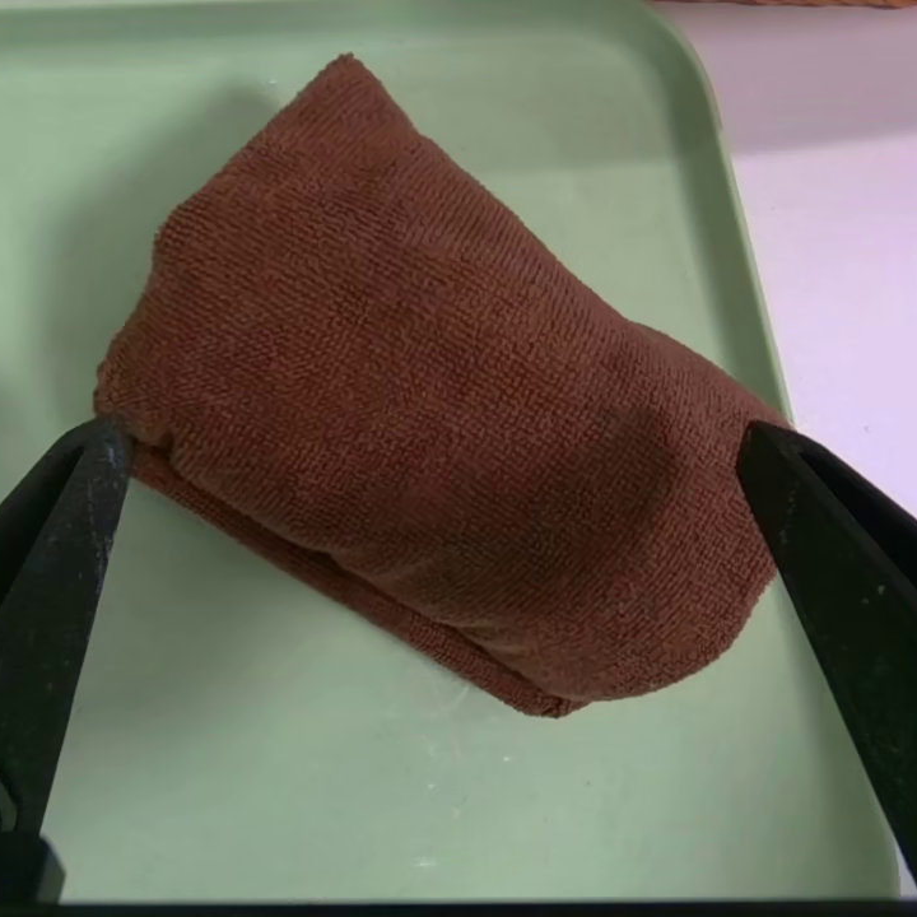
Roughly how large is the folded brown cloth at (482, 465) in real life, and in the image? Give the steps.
Physical size ~ 12.3 cm
Endpoints: (176, 208), (714, 660)
Size in the image = sqrt((714 - 176)**2 + (660 - 208)**2) = 703 px
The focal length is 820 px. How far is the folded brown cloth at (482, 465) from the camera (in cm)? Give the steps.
Depth = focal length * physical size / size in the image = 820 * 12.3 / 703 = 14.3 cm
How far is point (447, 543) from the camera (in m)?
0.142
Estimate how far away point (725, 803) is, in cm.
21.1
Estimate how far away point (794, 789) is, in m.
0.217
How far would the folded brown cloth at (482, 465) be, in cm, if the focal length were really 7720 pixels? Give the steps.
Depth = focal length * physical size / size in the image = 7720 * 12.3 / 703 = 135.1 cm
